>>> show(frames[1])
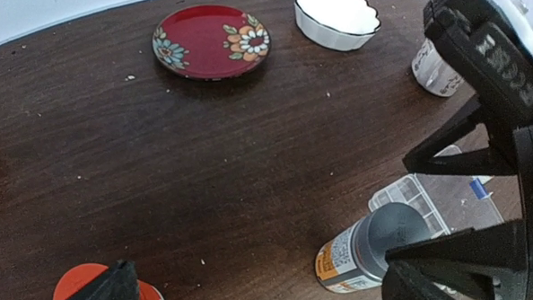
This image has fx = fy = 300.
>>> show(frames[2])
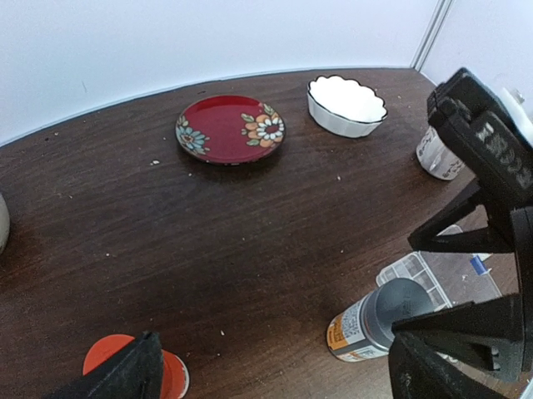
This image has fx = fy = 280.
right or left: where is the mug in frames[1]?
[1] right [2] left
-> [1] right
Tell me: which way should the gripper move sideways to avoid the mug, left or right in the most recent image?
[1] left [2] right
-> [1] left
